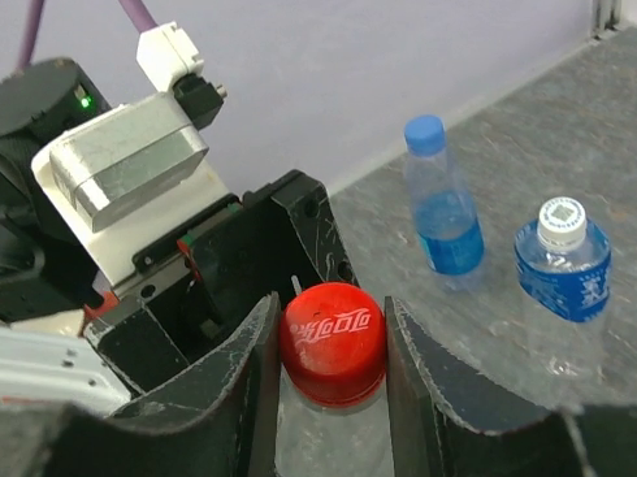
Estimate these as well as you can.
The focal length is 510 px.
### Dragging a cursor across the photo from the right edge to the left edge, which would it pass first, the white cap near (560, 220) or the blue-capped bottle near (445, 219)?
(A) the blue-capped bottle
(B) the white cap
(B)

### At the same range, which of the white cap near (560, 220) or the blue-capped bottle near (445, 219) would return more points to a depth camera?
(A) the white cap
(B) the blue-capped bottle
(B)

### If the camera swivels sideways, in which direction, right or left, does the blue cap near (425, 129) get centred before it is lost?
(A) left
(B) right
(B)

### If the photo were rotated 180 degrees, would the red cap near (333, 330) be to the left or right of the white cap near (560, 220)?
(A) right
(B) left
(A)

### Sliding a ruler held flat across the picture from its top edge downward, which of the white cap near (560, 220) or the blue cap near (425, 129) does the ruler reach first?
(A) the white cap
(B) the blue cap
(B)

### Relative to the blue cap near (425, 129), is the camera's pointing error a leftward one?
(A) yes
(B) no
(A)

